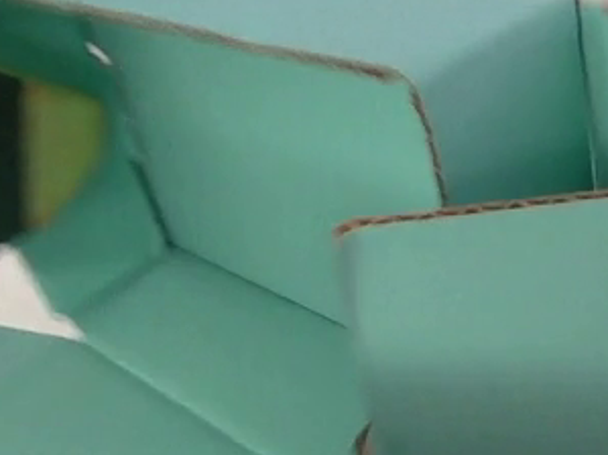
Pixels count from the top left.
**Question:** Estimate the camera's range to the point at (x=127, y=354). A rough figure will do. Tell me briefly.
**Answer:** Estimated at 22 centimetres.

**Question:** Estimate the camera's range to the point at (x=90, y=90). A rough figure will do. Tell me briefly.
**Answer:** Estimated at 22 centimetres.

**Question:** Estimate the camera's range to the point at (x=86, y=185). A rough figure will do. Tell me briefly.
**Answer:** Estimated at 23 centimetres.

**Question:** Estimate the camera's range to the point at (x=240, y=289). A rough figure will do. Tell me briefly.
**Answer:** Estimated at 23 centimetres.

**Question:** Estimate the camera's range to the point at (x=147, y=281). A rough figure will do. Tell me briefly.
**Answer:** Estimated at 24 centimetres.

**Question:** Estimate the camera's range to the point at (x=212, y=354). A rough figure will do. Tell me briefly.
**Answer:** Estimated at 22 centimetres.

